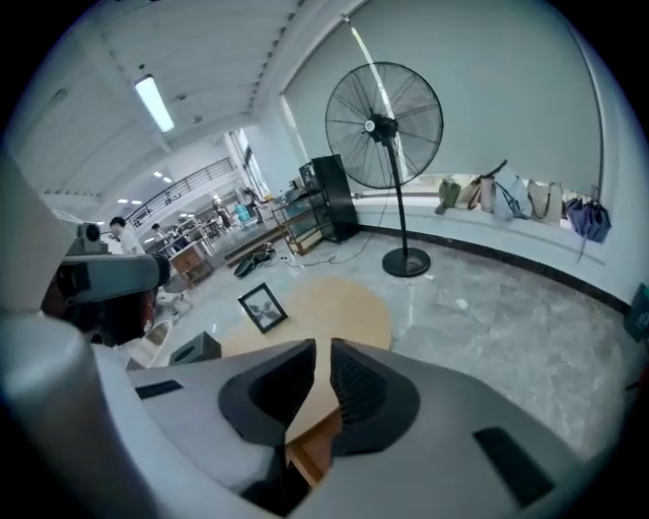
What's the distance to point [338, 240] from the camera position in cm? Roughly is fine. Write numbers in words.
Two hundred two centimetres.
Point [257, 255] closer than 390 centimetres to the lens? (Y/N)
Y.
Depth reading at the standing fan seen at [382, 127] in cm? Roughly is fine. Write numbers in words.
Seventy-one centimetres.
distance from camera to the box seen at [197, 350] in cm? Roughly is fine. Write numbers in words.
Thirty-eight centimetres.
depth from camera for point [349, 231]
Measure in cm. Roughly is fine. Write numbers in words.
Two hundred seven centimetres.
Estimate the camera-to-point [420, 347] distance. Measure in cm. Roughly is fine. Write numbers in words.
Sixty-eight centimetres.
